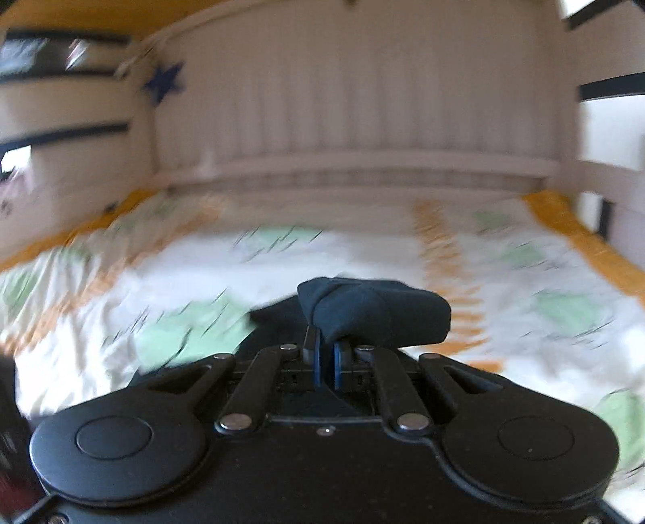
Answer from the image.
Next, the distance between pixel 344,67 and pixel 98,372.
A: 71.2 cm
B: 115.0 cm
B
Distance from camera to pixel 213,269: does it exceed 100 cm?
A: Yes
B: No
B
Which sits closer to the camera, pixel 123,298 or pixel 235,215, in this frame?
A: pixel 235,215
B: pixel 123,298
B
Could you estimate how far pixel 319,50 is from the camera?
A: 131.1 cm
B: 262.4 cm
C: 92.7 cm
D: 185.5 cm
C
What depth does the camera see pixel 344,67 at?
A: 194.5 cm
B: 45.0 cm
C: 93.6 cm
C
In the actual world, pixel 319,50 is how far from pixel 235,215?
A: 127.2 cm
B: 71.6 cm
B
Out of pixel 98,372 and pixel 98,231, which is closer in?
A: pixel 98,231
B: pixel 98,372
B
